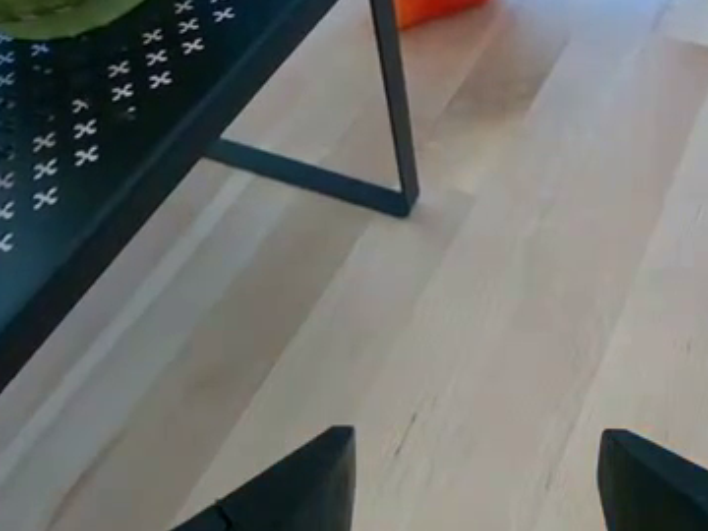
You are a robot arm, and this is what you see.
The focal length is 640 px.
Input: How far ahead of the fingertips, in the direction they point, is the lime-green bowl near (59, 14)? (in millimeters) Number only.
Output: 106
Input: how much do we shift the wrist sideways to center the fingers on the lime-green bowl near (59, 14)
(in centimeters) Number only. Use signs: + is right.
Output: -11.3
